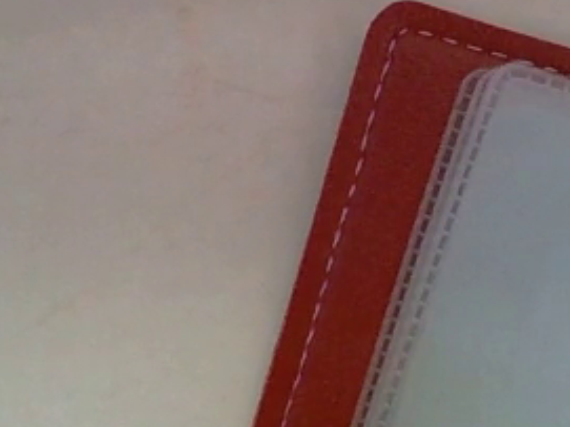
So is the point at (423, 207) further from the camera than 6 centimeters, would you say?
yep
How far away from the viewer does the point at (331, 289) sit? (Unit: cm) Tell me briefly.
The camera is 9.7 centimeters from the point at (331, 289).
Tell me the distance from the viewpoint to the point at (266, 419). (Unit: cm) Tell me briefly.
It's about 10.1 centimeters away.
How long would a straight line from the point at (266, 419) to the point at (423, 207) be? (Unit: cm) Tell me briefly.
About 3.2 centimeters, straight-line.
Estimate the distance from the camera to the point at (41, 341). (Unit: cm) Tell me briefly.
It's about 10.4 centimeters away.
